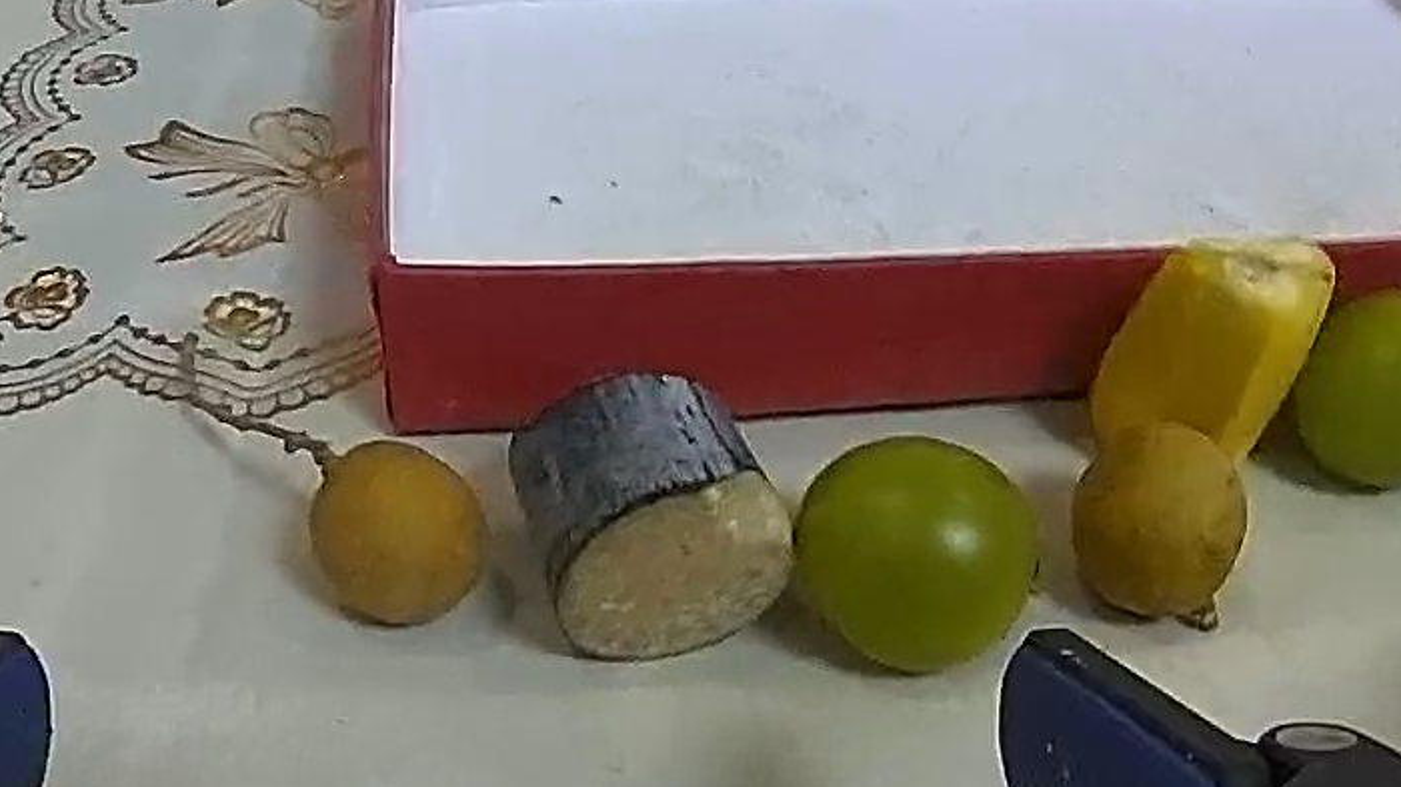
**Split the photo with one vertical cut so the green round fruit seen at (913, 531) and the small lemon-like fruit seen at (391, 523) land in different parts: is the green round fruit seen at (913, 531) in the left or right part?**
Right.

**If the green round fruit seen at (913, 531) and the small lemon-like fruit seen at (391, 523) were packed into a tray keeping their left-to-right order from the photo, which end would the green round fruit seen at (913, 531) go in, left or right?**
Right.

